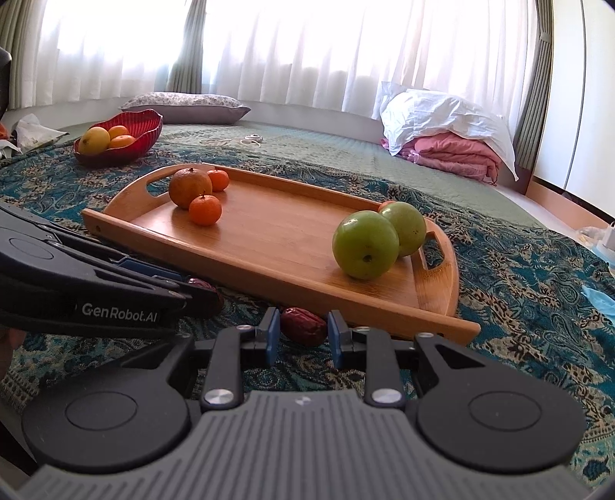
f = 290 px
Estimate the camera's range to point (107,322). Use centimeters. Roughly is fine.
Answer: 8 centimeters.
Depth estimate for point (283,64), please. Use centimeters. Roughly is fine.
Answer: 152 centimeters.
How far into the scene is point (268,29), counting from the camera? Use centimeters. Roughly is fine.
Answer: 142 centimeters.
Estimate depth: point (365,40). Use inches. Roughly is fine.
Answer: 53 inches.
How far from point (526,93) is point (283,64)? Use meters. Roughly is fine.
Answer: 1.56 meters.
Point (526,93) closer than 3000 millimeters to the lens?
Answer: Yes.
